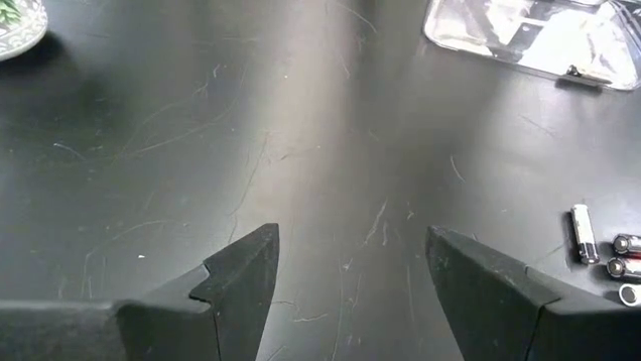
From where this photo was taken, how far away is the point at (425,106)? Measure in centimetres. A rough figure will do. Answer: 32 cm
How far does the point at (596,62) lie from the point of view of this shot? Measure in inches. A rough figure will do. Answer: 15 in
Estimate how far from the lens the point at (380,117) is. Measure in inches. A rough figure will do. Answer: 12 in
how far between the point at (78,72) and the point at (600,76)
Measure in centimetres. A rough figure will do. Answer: 54 cm
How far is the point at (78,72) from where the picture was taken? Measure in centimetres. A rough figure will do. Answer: 31 cm
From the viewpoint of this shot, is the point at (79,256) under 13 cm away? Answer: Nope
